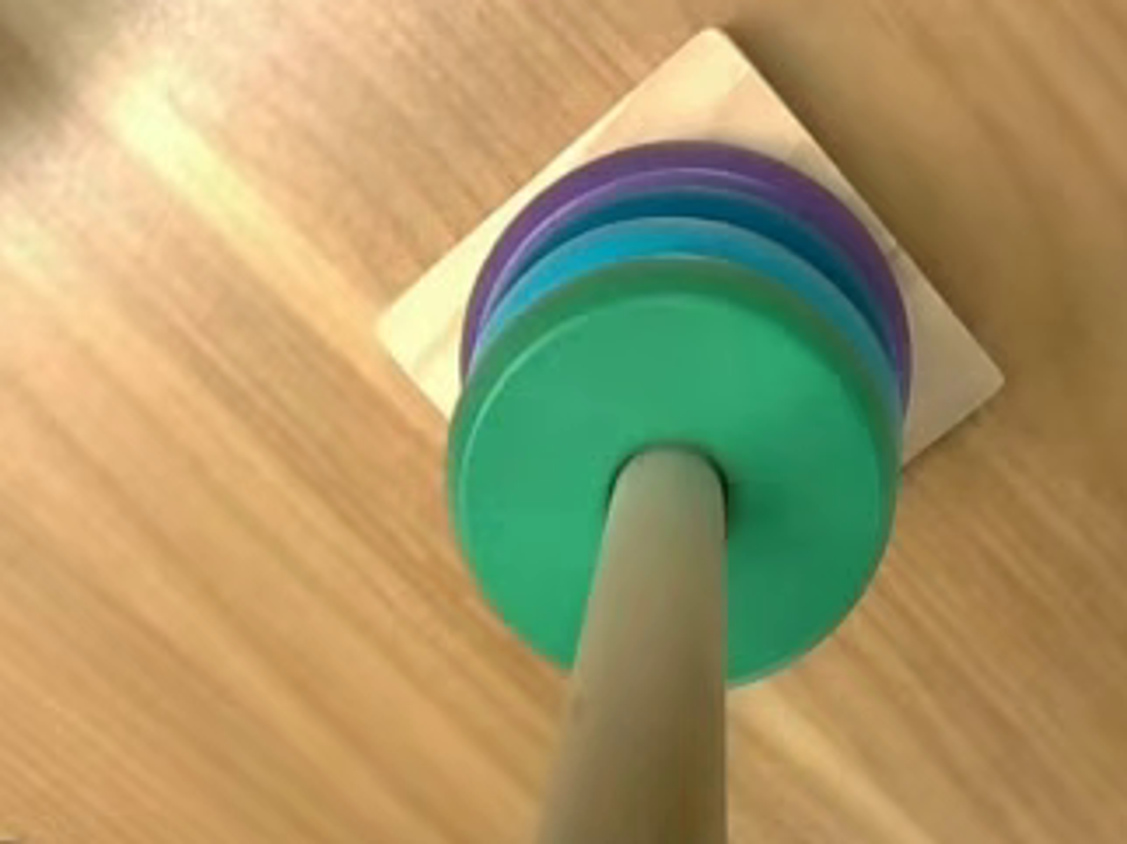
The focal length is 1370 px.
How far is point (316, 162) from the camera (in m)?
0.263
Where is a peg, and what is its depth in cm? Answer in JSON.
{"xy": [631, 775], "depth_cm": 9.8}
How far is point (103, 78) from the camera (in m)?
0.261
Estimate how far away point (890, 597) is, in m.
0.280
